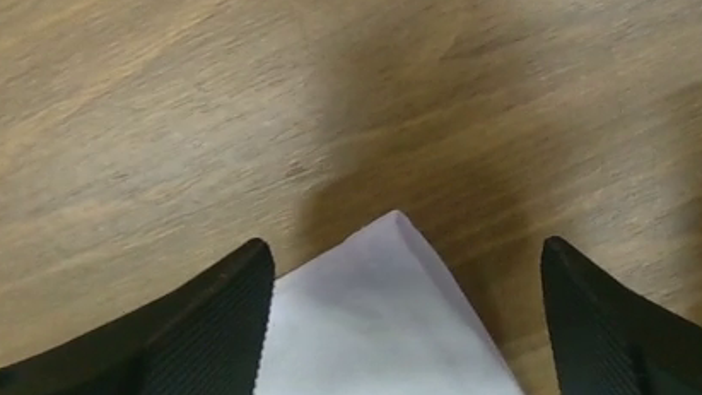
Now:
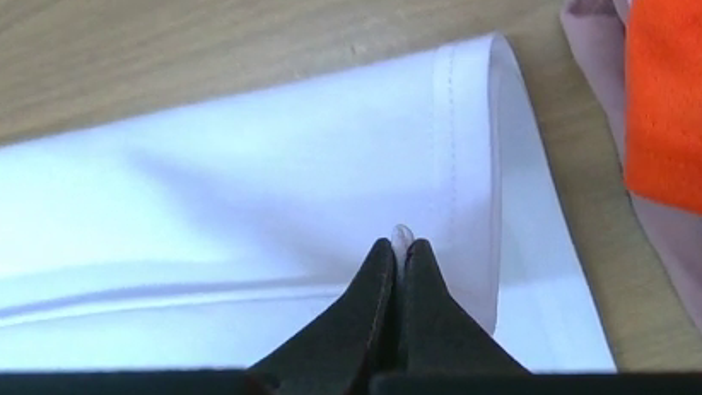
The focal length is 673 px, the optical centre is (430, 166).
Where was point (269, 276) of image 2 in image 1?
out of view
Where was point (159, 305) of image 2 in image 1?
out of view
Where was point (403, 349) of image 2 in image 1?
on the gripper
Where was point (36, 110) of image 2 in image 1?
out of view
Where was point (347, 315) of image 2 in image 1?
on the gripper
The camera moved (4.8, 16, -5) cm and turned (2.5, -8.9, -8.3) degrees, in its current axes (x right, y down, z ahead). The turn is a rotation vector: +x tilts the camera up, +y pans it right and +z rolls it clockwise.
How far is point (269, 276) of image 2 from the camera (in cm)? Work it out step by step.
In image 1: out of view, so can't triangulate
Estimated depth ~ 23.2 cm
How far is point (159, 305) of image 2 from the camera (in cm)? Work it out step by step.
In image 1: out of view, so can't triangulate
Estimated depth ~ 24.4 cm
